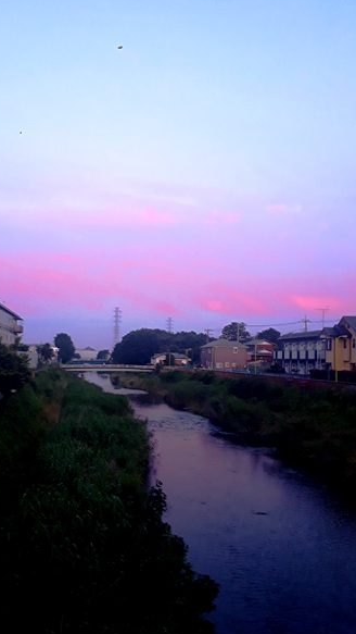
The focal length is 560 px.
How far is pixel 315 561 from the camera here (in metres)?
10.1

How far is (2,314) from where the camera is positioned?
42.5 m

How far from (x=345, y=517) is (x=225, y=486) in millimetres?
3615

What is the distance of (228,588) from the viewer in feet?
29.2

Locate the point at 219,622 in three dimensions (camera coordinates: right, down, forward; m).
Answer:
(0.59, 4.30, 7.85)

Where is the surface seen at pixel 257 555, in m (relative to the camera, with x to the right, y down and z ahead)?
(1.47, 4.38, 10.28)

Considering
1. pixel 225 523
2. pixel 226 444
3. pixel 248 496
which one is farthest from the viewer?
pixel 226 444

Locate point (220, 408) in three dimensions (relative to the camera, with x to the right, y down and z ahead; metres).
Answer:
(2.35, 5.01, 30.73)

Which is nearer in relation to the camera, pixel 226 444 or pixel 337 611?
pixel 337 611

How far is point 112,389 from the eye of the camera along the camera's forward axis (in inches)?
2145

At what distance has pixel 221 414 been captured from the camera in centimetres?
2967

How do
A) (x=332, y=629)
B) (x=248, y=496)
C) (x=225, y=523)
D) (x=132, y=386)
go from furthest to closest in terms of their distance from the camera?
(x=132, y=386) > (x=248, y=496) > (x=225, y=523) > (x=332, y=629)

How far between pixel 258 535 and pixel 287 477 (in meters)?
5.50

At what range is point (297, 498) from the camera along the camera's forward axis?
14300 millimetres

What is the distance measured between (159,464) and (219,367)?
128 feet

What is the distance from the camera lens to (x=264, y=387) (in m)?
29.5

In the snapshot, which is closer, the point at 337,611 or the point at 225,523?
the point at 337,611

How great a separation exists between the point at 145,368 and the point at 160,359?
11211 millimetres

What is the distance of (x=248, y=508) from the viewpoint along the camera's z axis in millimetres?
13312

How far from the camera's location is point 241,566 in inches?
385

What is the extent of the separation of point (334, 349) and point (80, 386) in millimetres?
16067

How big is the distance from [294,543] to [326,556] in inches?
30.5

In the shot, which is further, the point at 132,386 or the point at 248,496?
the point at 132,386
